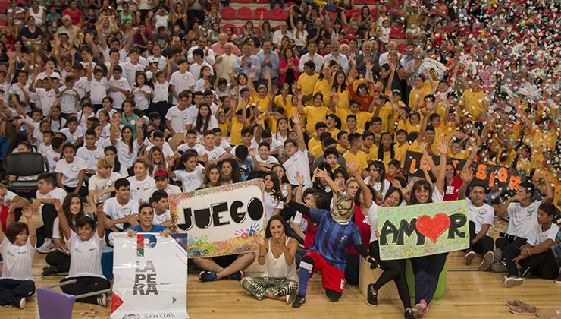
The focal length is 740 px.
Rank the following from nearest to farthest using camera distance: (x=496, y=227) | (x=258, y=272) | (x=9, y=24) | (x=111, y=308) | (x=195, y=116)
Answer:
(x=111, y=308) < (x=258, y=272) < (x=496, y=227) < (x=195, y=116) < (x=9, y=24)

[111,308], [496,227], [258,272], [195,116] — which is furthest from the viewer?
[195,116]

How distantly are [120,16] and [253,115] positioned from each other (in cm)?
435

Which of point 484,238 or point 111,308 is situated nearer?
point 111,308

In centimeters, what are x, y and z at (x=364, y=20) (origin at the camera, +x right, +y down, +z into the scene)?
(172, -286, 1510)

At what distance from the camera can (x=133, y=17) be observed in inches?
572

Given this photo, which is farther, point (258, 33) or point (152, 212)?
point (258, 33)

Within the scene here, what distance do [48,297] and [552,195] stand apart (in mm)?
5516

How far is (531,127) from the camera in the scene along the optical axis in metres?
9.73

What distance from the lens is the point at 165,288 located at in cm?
709

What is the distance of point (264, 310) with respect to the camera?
7121 mm

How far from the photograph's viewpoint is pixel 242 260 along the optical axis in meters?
7.98

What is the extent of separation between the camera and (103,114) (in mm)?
11445

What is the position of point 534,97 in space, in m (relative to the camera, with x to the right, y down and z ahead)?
(3.34, -0.81, 9.69)

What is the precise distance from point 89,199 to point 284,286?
10.4 feet

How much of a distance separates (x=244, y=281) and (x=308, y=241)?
0.87m

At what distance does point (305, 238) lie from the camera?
26.3 ft

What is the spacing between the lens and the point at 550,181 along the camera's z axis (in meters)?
8.83

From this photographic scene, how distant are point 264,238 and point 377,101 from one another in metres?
5.09

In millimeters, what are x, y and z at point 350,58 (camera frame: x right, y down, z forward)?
(1223, -1753, 12828)

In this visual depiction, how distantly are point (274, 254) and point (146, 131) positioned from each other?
450cm

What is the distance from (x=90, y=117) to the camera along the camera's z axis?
11.4m

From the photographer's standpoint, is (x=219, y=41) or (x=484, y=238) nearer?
(x=484, y=238)
